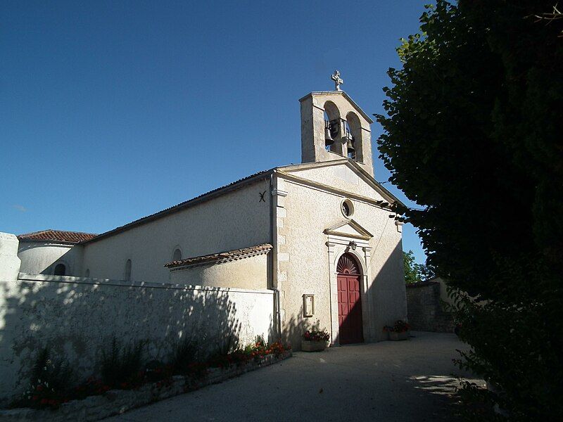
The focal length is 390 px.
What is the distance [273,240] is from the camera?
11.7 m

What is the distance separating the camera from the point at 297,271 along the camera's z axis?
470 inches

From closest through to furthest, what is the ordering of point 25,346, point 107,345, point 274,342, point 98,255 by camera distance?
1. point 25,346
2. point 107,345
3. point 274,342
4. point 98,255

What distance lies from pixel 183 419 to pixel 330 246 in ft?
28.0

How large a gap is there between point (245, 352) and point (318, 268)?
4.48 meters

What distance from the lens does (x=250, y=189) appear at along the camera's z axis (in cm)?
1285

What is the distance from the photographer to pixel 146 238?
17.7m

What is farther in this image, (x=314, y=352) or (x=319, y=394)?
(x=314, y=352)

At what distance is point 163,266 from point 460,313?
542 inches

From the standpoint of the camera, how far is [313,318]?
12.0 meters

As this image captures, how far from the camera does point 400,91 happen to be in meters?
6.14

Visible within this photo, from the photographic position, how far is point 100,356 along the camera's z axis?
6316 mm

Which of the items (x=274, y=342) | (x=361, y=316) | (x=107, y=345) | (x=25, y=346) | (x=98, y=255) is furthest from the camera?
(x=98, y=255)

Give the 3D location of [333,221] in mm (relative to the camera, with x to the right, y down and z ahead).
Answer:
(1871, 364, 13750)

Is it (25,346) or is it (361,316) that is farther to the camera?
(361,316)

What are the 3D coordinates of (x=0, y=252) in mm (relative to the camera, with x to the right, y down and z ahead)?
(-3877, 568, 5312)

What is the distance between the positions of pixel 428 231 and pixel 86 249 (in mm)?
22380

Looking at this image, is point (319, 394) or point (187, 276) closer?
point (319, 394)

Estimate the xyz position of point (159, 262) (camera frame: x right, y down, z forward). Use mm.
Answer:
(-5224, 2213, 16484)

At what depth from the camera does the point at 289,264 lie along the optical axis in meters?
11.7

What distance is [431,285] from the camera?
18.7 meters

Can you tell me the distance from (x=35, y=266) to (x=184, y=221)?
12.6m

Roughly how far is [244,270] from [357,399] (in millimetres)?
5297
